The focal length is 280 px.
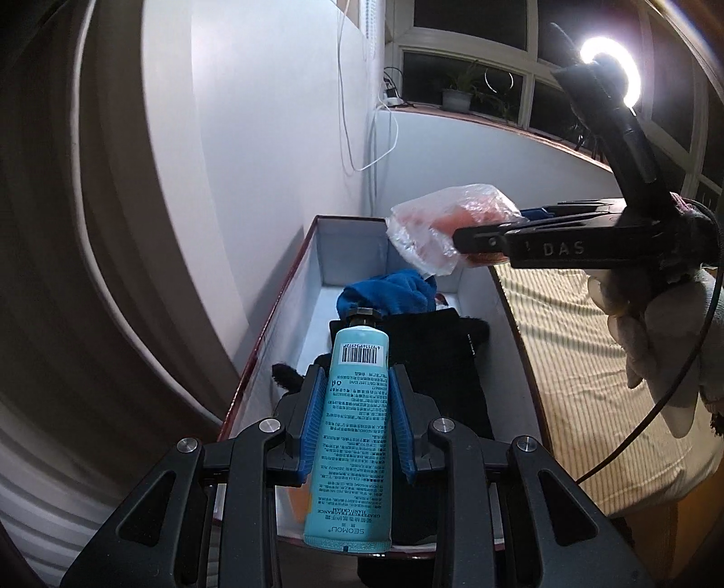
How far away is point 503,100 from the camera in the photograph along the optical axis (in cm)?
96.5

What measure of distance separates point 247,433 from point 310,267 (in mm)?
229

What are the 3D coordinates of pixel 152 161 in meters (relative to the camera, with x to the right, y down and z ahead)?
(-0.076, -0.051, 0.072)

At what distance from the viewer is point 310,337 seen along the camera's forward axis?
29.7cm

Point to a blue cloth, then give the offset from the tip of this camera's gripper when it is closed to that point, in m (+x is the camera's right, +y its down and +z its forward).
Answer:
[389,294], offset (0.026, -0.041, 0.102)

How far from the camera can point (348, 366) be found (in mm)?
112

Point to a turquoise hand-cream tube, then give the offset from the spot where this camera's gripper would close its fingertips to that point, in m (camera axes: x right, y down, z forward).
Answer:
(355,430), offset (-0.001, 0.012, -0.036)

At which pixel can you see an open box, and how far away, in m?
(272, 326), 0.199 m

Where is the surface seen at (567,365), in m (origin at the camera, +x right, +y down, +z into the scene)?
(0.263, 0.080, 0.273)

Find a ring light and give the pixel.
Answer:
(611, 68)

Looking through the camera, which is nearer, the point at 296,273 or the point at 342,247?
the point at 296,273

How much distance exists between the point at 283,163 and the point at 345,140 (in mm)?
252

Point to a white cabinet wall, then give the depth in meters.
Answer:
(254, 181), 0.164 meters

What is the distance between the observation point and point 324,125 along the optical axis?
0.286 m

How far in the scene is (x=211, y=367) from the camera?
0.510ft

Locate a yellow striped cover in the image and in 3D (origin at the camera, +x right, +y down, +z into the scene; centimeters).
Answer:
(588, 353), at (31.7, 7.1, 28.2)

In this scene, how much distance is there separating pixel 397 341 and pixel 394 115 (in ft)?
2.030

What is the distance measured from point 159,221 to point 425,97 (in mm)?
1421

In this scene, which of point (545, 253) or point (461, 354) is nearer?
point (545, 253)

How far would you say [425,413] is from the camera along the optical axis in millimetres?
84

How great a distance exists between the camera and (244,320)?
0.565 ft

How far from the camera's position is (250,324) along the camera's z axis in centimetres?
18.9

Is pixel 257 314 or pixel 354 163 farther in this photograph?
pixel 354 163
